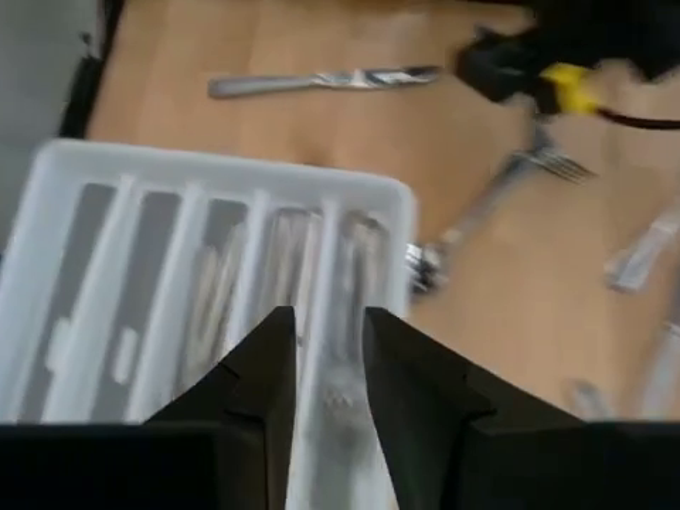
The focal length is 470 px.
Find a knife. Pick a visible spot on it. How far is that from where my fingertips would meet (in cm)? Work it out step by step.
Where the fingertips would meet: at (327, 335), depth ≈ 10.9 cm
Knife: at (417, 75), depth ≈ 43.1 cm
Forward = object depth - fingertip depth = 43.1 - 10.9 = 32.2 cm
Right of the fingertips ≈ 11.5 cm
Down from the fingertips ≈ -18.7 cm
Total distance = √(forward² + right² + down²) = √(32.2² + 11.5² + (-18.7)²) = 39.0 cm
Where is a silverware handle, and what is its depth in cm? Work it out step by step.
Location: (244, 85)
Edge pixels: (208, 87), (313, 87)
Size in pixels = 313 - 208 = 105 px
Physical size ≈ 9.9 cm
Distance = focal length · physical size / size in pixels = 470 · 9.9 / 105 = 44.3 cm
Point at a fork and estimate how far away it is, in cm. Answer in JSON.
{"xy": [543, 156], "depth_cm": 40.5}
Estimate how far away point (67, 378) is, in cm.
34.2
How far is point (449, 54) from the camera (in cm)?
43.9
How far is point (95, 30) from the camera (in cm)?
44.4
